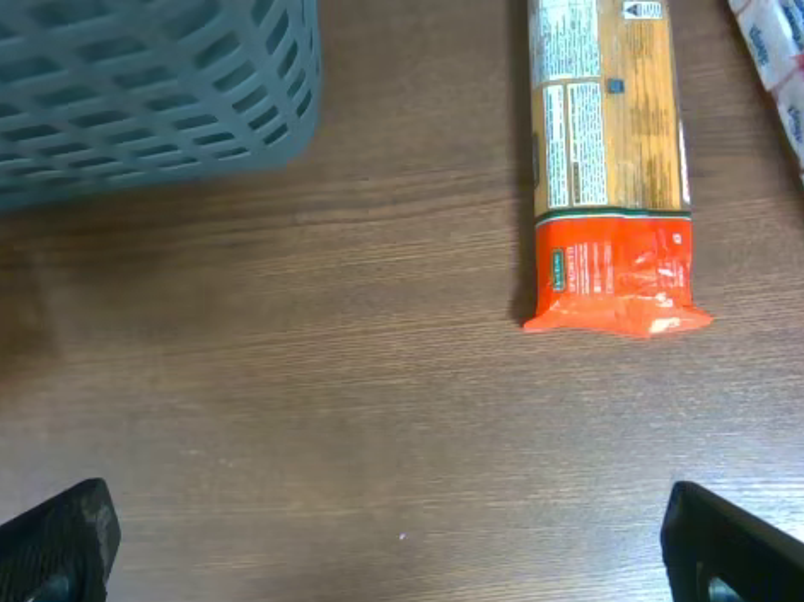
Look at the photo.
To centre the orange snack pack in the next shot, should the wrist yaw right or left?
right
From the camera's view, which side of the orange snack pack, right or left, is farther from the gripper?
right
